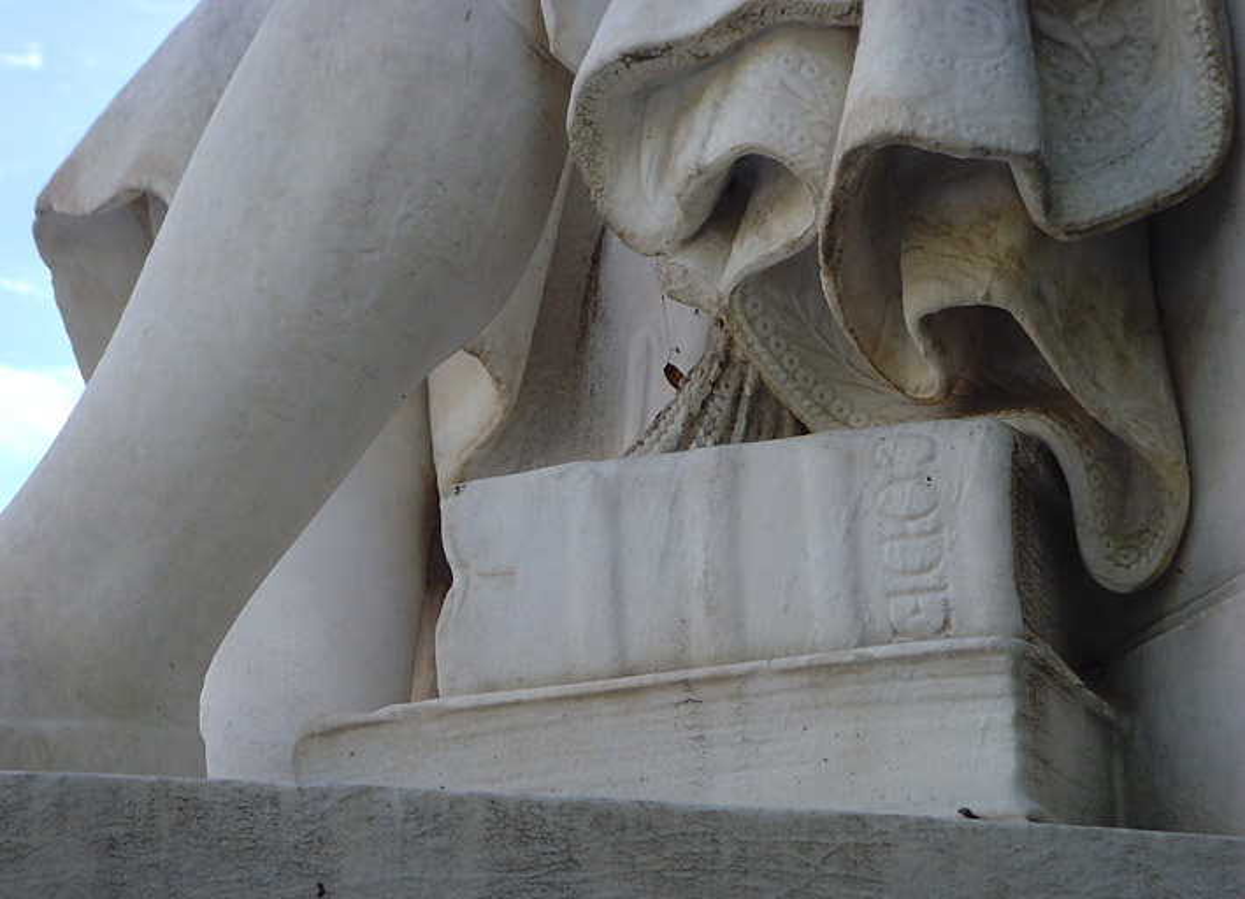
Depth reading at the rectangular marble block at 766,736?
a: 1.50 metres
b: 2.12 metres
b
Let me know the depth of the surface at 603,587.
a: 4.28 metres
b: 2.22 metres
b
Can you tell if the surface at 338,531 is closer to the camera than the surface at 1026,255?
a: Yes
b: No
b
